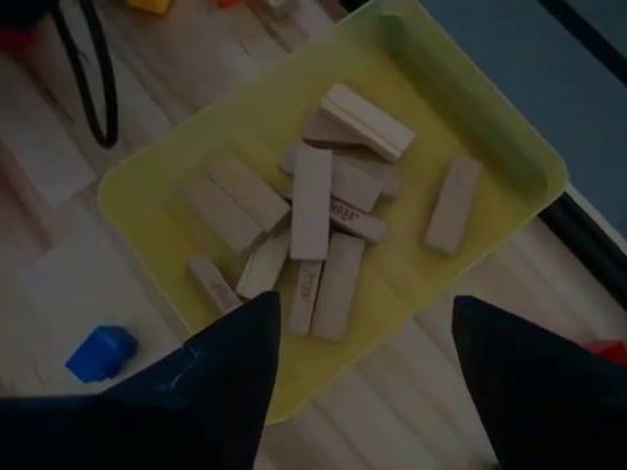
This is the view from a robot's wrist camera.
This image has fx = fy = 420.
Query: Who's closer to the camera, the point at (494, 436) or the point at (362, 76)?
Result: point at (494, 436)
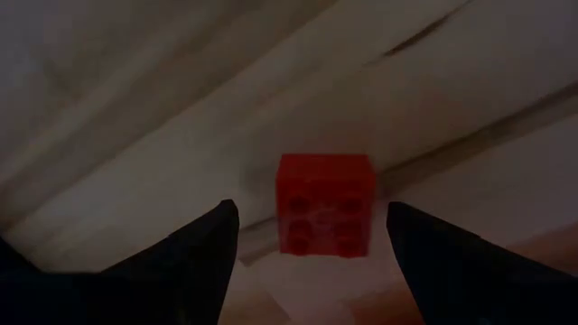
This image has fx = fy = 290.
Query: Who's closer to the camera, the point at (286, 75) or the point at (236, 285)?
Result: point at (286, 75)
